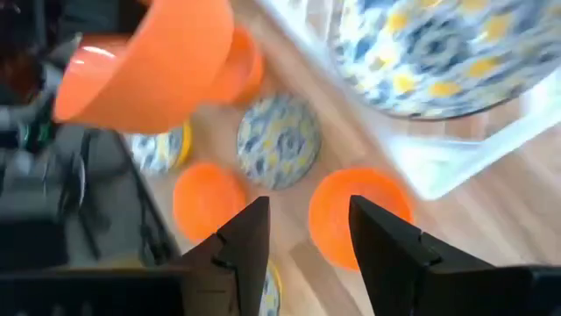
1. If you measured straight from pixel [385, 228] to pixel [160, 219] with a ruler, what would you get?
around 0.511m
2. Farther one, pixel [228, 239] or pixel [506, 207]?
pixel [506, 207]
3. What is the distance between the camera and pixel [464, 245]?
around 0.315m
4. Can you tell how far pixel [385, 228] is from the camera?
around 0.076m
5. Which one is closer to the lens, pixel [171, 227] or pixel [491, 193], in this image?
pixel [491, 193]
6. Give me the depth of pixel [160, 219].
around 0.510m
